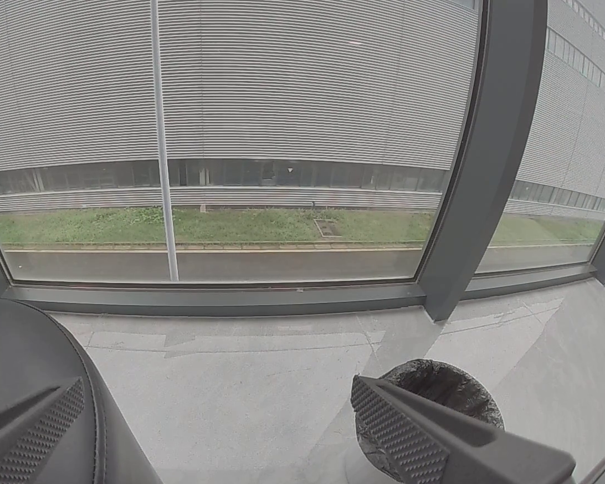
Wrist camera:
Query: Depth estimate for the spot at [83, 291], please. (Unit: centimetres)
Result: Close to 68.7 cm.
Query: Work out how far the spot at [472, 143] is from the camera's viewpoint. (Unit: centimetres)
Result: 76.1 cm from the camera.
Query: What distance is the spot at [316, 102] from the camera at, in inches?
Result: The camera is 25.3 in from the spot at [316, 102].
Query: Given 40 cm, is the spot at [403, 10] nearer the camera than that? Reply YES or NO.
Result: NO
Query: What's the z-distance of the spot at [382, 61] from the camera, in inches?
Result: The depth is 24.9 in.
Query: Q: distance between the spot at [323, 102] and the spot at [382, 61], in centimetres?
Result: ~18.0 cm
